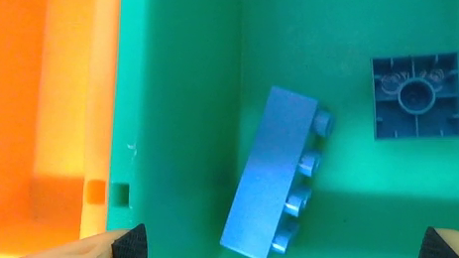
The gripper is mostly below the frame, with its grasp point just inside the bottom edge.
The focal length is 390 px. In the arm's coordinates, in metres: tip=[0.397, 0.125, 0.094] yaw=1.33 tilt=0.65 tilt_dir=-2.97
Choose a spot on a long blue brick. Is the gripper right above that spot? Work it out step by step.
Long blue brick: at (270, 172)
Going straight down, the gripper lands at: (333, 207)
Gap right in the picture ≈ -0.017 m
Gap up in the picture ≈ 0.016 m
Picture right, in the arm's axes = (cos(yaw), sin(yaw)) = (cos(1.33), sin(1.33)) = (0.238, 0.971)
Picture up, in the arm's axes = (-sin(yaw), cos(yaw)) = (-0.971, 0.238)
Move = gap right × picture right + gap up × picture up = -0.017 × (0.238, 0.971) + 0.016 × (-0.971, 0.238) = (-0.020, -0.013) m
Goal = tip + move = (0.397, 0.125) + (-0.020, -0.013) = (0.377, 0.112) m
Distance to move = √((-0.020)² + (-0.013)²) = 0.024 m
Lined up (within 0.02 m)? 0.024 ≥ 0.02, so no
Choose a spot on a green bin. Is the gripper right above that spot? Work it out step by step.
Green bin: at (189, 8)
Going straight down, the gripper lands at: (333, 207)
Gap right in the picture ≈ -0.040 m
Gap up in the picture ≈ 0.074 m
Picture right, in the arm's axes = (cos(yaw), sin(yaw)) = (cos(1.33), sin(1.33)) = (0.238, 0.971)
Picture up, in the arm's axes = (-sin(yaw), cos(yaw)) = (-0.971, 0.238)
Move = gap right × picture right + gap up × picture up = -0.040 × (0.238, 0.971) + 0.074 × (-0.971, 0.238) = (-0.081, -0.021) m
Goal = tip + move = (0.397, 0.125) + (-0.081, -0.021) = (0.316, 0.104) m
Distance to move = √((-0.081)² + (-0.021)²) = 0.084 m
Lined up (within 0.02 m)? 0.084 ≥ 0.02, so no
